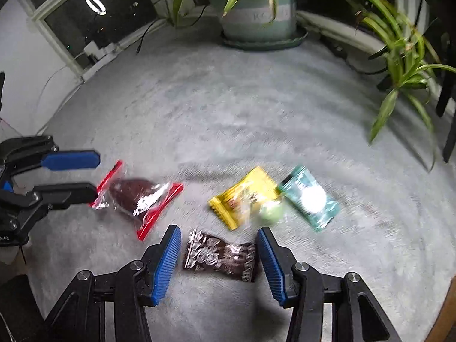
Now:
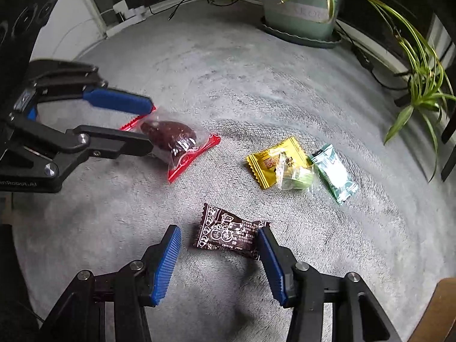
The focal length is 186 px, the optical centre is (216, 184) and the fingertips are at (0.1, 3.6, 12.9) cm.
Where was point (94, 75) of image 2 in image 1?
[50, 142]
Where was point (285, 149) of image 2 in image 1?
[250, 183]
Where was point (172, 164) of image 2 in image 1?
[139, 223]
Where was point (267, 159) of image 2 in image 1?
[230, 200]
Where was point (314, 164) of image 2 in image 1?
[284, 193]
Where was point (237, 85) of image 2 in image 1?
[198, 118]
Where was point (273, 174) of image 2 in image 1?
[239, 213]
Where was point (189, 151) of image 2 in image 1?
[151, 209]
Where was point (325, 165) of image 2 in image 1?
[298, 191]
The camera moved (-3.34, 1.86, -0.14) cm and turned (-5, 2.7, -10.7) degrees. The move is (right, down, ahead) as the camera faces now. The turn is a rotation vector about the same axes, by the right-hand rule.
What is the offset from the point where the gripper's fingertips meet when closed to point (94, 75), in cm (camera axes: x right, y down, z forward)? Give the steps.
In image 1: (50, 142)
Lens distortion: too large to triangulate
Depth by eye ~ 12.5 cm
Right of the camera ~ -11.8 cm
Down from the camera ~ -10.5 cm
Offset = (right, down, depth) - fingertips = (-11.8, -10.5, 12.5) - (0.1, 3.6, 12.9) = (-11.9, -14.1, -0.4) cm
Between the fingers? no
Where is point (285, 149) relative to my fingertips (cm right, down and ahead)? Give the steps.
In image 1: (250, 183)
Lens distortion: too large to triangulate
Depth by eye ~ 12.9 cm
Right of the camera ~ 5.1 cm
Down from the camera ~ -2.6 cm
Offset = (right, down, depth) - fingertips = (5.1, -2.6, 12.9) - (0.1, 3.6, 12.9) = (5.0, -6.2, 0.0) cm
Between the fingers? no
